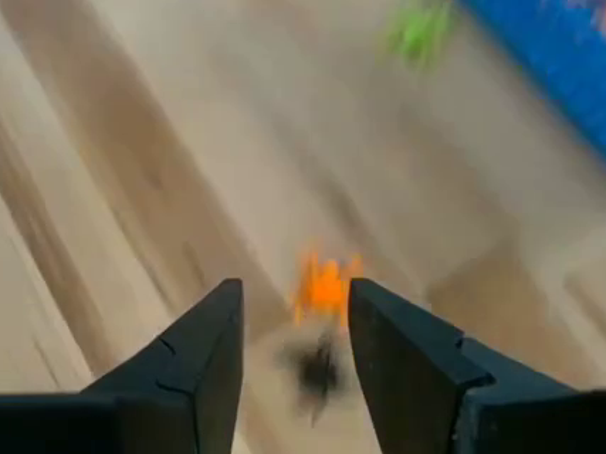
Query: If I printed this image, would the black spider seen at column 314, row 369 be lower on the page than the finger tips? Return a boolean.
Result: true
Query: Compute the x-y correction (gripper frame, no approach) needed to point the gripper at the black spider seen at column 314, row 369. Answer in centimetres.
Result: 1.1 centimetres right, 6.2 centimetres down
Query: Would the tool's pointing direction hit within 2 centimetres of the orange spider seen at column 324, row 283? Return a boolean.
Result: false
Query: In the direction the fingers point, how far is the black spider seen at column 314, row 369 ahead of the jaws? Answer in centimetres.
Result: approximately 5.1 centimetres
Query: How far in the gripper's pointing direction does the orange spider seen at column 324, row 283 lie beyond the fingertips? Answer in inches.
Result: approximately 2.6 inches
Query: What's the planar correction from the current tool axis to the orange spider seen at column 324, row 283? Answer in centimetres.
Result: 1.5 centimetres right, 3.2 centimetres down
